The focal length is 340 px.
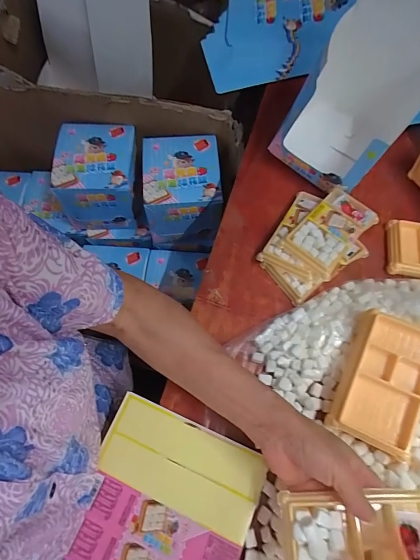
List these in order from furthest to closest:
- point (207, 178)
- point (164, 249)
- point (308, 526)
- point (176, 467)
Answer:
point (164, 249)
point (207, 178)
point (176, 467)
point (308, 526)

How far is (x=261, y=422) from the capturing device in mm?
315

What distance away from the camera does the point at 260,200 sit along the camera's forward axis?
1.681 feet

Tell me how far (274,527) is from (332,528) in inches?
2.98

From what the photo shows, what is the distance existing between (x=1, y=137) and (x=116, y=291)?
0.611 meters

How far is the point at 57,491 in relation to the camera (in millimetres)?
319

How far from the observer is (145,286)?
1.201 ft

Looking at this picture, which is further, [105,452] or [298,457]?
[105,452]

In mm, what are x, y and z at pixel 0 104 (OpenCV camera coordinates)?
(-411, -345, 670)

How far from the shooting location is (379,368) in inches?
14.67

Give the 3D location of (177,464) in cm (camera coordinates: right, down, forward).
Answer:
(-3.5, 19.9, 36.8)

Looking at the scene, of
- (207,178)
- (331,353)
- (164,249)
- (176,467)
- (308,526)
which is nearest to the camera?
(308,526)

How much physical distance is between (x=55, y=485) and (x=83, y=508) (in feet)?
0.168

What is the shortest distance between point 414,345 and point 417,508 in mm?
156

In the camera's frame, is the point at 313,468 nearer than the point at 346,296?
Yes

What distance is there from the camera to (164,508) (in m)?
0.352

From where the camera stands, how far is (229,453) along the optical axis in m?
0.372

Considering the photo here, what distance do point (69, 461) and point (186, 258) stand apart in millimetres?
472

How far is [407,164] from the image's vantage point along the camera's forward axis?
0.561m

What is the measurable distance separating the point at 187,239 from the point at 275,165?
27.7 centimetres

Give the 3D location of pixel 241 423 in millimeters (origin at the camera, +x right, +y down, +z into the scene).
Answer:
(30, 137, 327)

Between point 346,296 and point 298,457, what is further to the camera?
point 346,296

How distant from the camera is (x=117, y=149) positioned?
2.223ft
